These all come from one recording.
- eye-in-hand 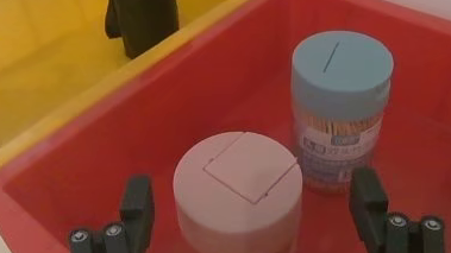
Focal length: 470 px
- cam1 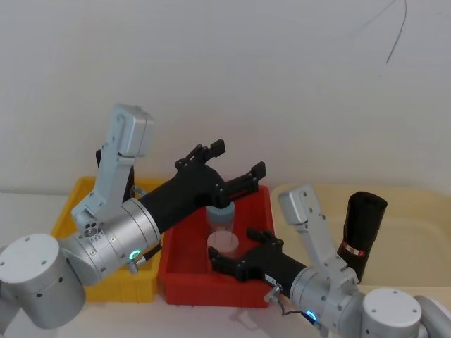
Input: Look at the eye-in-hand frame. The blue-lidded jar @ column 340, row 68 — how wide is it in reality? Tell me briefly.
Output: 4.4cm
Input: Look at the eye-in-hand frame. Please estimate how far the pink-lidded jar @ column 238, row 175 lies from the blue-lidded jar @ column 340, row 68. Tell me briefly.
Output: Best guess: 8.2cm.
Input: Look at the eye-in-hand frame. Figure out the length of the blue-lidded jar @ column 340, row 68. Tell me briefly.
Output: Around 8.2cm, longest side.
